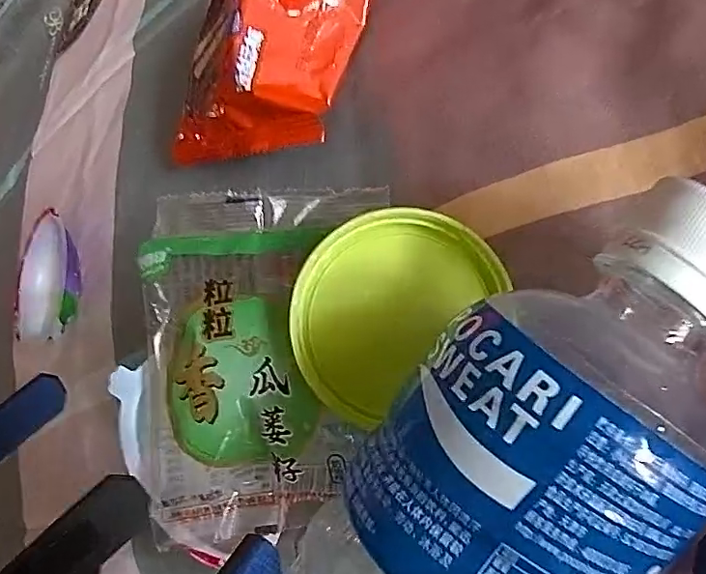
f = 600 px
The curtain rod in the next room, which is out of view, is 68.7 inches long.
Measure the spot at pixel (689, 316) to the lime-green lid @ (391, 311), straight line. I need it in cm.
7.5cm
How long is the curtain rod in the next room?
68.7 inches
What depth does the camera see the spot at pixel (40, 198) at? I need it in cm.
35.9cm
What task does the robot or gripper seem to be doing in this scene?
Possibly picking up or tidying tabletop items
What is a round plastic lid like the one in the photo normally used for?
Covering a container
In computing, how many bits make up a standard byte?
Eight bits
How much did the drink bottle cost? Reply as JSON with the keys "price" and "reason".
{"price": null, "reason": "The photo doesn't show what was paid for the bottle, so I can't tell."}
